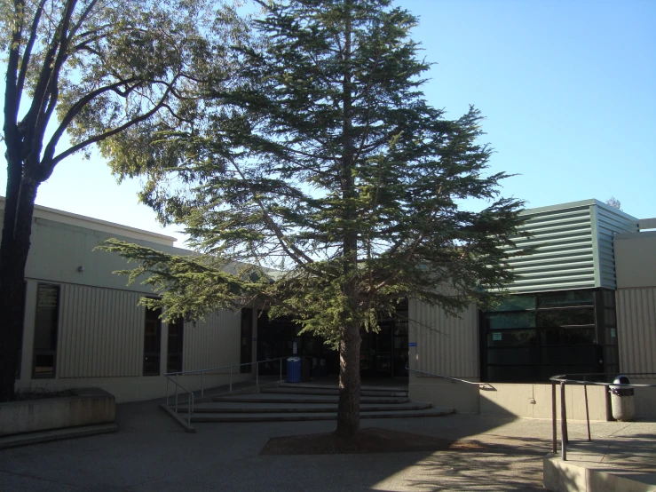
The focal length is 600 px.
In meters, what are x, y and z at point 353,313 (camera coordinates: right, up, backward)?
(0.38, -1.00, -8.82)

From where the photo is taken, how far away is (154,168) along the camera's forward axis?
1508cm

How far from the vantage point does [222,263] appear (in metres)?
11.4

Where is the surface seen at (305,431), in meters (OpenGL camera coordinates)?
(-0.46, -3.83, -12.41)

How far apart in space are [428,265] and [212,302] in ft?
12.7

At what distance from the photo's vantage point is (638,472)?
21.3 feet

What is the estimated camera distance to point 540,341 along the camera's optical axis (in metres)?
15.5

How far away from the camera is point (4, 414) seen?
34.9 ft

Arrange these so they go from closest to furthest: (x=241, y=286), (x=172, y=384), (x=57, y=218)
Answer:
(x=241, y=286)
(x=172, y=384)
(x=57, y=218)

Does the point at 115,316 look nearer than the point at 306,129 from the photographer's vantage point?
No

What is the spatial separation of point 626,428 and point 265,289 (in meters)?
7.50

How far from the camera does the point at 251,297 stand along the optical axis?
35.4ft

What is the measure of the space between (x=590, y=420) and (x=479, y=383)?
2.98m

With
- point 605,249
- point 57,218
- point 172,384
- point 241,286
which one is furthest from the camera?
point 57,218

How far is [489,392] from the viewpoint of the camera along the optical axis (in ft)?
50.2

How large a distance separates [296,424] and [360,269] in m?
5.51

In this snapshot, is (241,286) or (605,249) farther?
(605,249)

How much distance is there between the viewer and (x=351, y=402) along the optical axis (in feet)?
35.6

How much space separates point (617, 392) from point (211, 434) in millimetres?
8595

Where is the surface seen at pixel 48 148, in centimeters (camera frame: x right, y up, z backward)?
(-611, 213, -1312)

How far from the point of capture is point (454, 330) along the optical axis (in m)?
16.5

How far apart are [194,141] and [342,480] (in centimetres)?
606

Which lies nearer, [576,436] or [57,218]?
[576,436]
